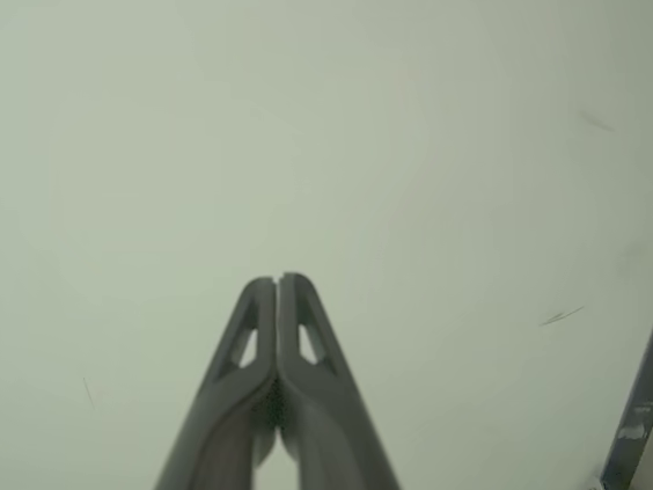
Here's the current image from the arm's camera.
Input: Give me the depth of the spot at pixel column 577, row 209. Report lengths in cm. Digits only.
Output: 77.1
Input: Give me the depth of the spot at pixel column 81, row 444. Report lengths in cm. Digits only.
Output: 86.0
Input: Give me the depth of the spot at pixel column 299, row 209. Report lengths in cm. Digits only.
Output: 74.3
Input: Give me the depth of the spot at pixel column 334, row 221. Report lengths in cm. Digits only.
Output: 75.3
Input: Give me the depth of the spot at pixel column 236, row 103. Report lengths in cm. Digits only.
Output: 68.2
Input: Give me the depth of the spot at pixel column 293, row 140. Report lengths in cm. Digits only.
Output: 70.6
